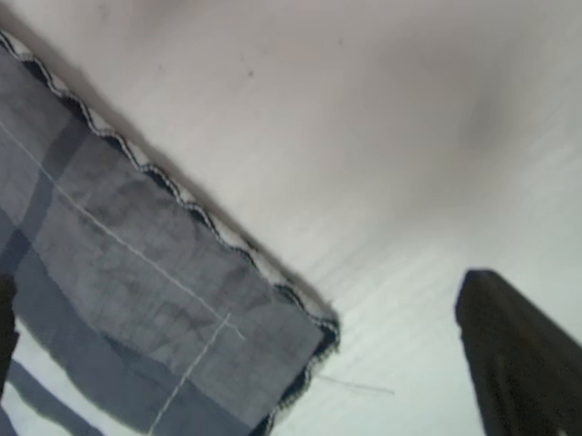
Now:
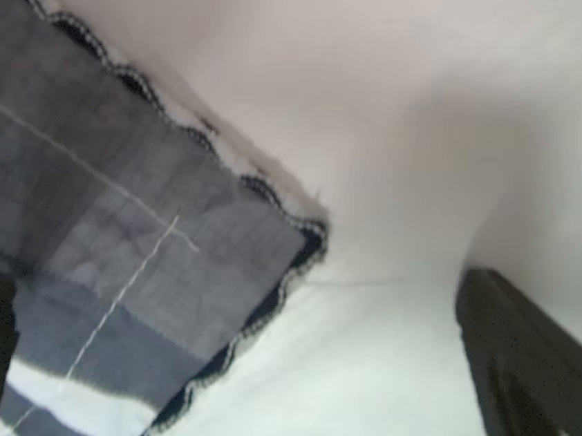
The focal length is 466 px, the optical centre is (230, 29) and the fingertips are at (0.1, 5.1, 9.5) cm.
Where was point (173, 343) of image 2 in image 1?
[227, 411]
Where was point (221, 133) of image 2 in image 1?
[260, 251]
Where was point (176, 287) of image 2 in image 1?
[229, 367]
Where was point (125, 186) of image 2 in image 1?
[192, 289]
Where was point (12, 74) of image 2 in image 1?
[116, 208]
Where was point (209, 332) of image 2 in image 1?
[254, 404]
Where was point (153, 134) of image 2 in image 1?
[211, 251]
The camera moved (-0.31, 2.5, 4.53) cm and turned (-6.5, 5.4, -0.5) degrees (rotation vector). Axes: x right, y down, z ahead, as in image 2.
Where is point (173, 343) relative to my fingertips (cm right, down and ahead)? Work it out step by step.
In image 1: (227, 411)
Lens distortion: small, but non-square pixels can throw off triangulation
Estimated depth ≈ 10.8 cm
Right of the camera ≈ -1.3 cm
Down from the camera ≈ 6.8 cm
From the fingertips = (right, down, depth) − fingertips = (-1.3, 6.8, 10.8) − (0.1, 5.1, 9.5) = (-1.4, 1.7, 1.3) cm
If I closed now, would that point be between the fingertips? no
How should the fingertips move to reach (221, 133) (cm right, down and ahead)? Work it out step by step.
In image 1: (260, 251)
Lens distortion: small, but non-square pixels can throw off triangulation
Estimated depth ≈ 9.7 cm
Right of the camera ≈ -0.2 cm
Down from the camera ≈ 2.0 cm
From the fingertips = (right, down, depth) − fingertips = (-0.2, 2.0, 9.7) − (0.1, 5.1, 9.5) = (-0.3, -3.1, 0.2) cm
If I closed now, would that point be between the fingertips? no
